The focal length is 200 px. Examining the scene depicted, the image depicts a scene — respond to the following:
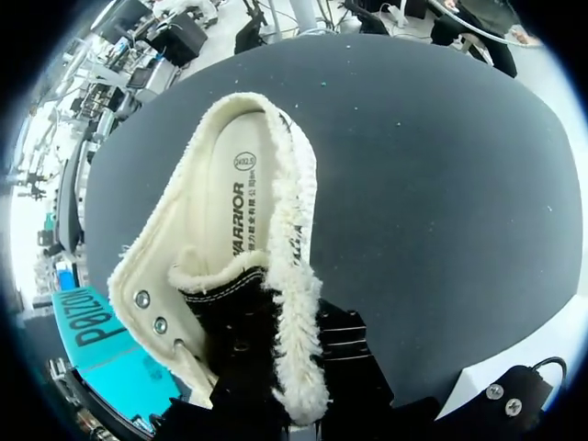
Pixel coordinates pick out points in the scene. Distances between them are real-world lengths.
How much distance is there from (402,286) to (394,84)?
6.75 inches

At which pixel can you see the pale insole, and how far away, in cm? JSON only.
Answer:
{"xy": [230, 184], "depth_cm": 10.9}

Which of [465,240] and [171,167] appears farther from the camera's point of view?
[171,167]

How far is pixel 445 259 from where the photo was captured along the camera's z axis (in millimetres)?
116

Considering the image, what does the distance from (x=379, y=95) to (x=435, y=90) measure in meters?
0.063

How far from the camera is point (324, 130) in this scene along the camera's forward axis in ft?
0.452

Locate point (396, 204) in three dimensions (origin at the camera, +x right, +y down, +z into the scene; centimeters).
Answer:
(6.9, -1.5, 12.6)

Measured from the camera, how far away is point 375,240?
130 mm

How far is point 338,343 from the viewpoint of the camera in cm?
6.8

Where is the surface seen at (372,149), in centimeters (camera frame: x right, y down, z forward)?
(5.4, -5.7, 13.0)

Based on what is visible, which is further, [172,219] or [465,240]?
[465,240]

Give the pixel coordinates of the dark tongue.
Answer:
(234, 308)

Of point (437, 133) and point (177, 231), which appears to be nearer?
point (177, 231)

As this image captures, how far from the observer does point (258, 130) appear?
10.2 centimetres

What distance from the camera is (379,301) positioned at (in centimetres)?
12.8

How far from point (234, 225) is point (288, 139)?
0.188ft

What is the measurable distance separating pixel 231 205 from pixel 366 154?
10.0cm

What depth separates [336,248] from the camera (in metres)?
0.136

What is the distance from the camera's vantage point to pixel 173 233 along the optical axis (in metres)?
0.090
